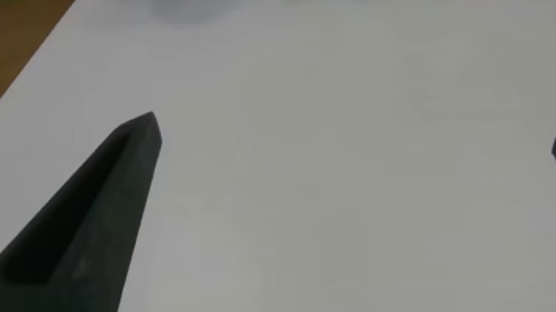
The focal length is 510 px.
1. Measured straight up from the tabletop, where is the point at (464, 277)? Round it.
0 centimeters.
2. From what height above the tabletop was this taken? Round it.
22 centimeters.
